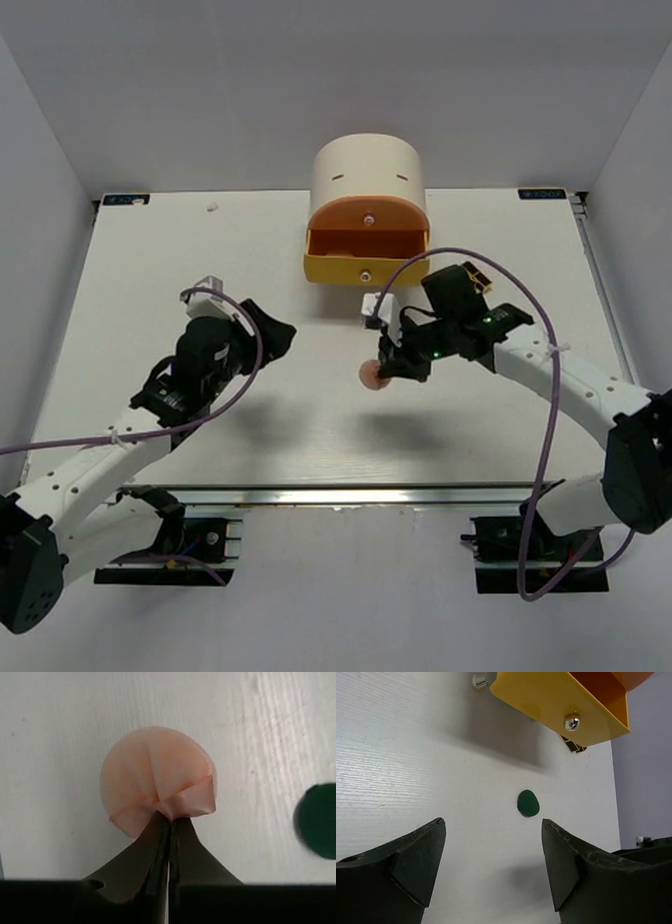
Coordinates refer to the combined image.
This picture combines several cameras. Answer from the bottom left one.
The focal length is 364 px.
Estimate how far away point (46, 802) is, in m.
0.270
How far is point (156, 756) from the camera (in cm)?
14.1
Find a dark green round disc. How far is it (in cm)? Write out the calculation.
Position in the image: (333, 819)
Edge pixels: (332, 782), (332, 859)
Size in pixels = 859 - 782 = 77 px
Actual size ≈ 5.4 cm
Distance = focal length · actual size / size in pixels = 364 · 5.4 / 77 = 25.5 cm
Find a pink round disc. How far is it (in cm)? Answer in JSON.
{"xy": [143, 776], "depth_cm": 14.3}
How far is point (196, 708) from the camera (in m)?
0.261
